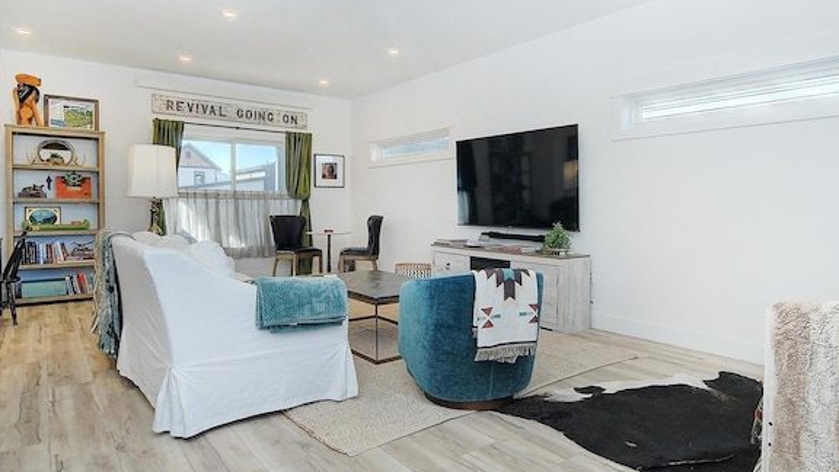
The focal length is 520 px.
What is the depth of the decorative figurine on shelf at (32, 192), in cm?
559.0
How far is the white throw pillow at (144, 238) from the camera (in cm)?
344.0
